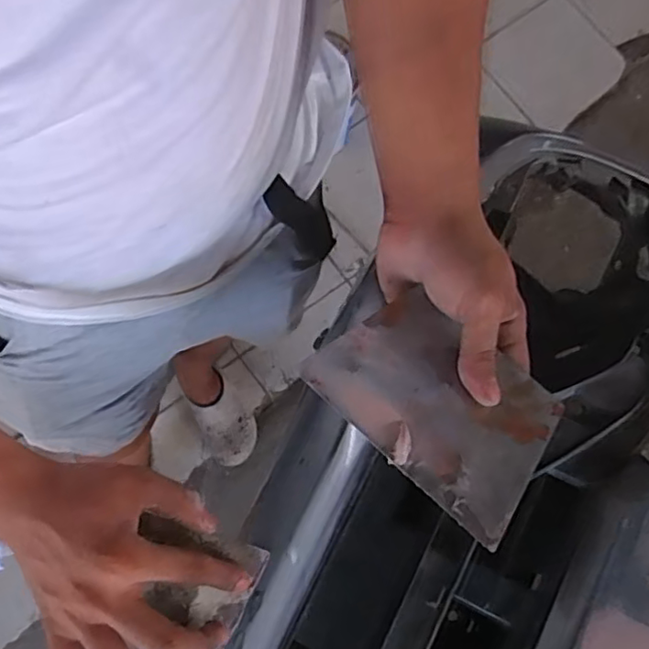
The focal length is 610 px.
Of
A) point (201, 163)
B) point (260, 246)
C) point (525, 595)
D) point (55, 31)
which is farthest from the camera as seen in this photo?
point (260, 246)

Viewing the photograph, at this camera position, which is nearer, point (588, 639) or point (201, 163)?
point (201, 163)

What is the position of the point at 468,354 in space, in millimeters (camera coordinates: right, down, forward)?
(80, 19, 352)

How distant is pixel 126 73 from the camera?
26.0cm

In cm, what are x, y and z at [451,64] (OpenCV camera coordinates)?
(6.6, -13.6, 35.3)

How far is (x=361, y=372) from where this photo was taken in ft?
1.15

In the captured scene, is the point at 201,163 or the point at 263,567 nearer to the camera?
the point at 201,163

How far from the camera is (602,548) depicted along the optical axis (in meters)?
0.40

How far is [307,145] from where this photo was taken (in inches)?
19.14

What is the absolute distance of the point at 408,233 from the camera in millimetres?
363

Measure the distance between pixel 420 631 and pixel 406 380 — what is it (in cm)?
17.2

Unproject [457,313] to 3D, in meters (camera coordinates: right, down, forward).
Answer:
(0.073, -0.004, 0.350)

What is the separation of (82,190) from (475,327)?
8.56 inches

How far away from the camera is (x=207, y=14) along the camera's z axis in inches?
10.58

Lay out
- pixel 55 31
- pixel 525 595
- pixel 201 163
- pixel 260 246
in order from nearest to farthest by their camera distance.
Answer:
pixel 55 31
pixel 201 163
pixel 525 595
pixel 260 246

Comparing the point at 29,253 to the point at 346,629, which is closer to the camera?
the point at 29,253

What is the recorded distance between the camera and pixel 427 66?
13.91 inches

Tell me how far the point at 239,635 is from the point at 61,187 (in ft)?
0.92

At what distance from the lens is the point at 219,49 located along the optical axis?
0.28 meters

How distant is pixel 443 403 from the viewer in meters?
0.35

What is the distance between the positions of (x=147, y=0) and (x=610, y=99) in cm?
177.8

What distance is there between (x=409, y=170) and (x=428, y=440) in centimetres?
15.1

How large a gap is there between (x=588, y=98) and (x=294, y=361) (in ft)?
3.58
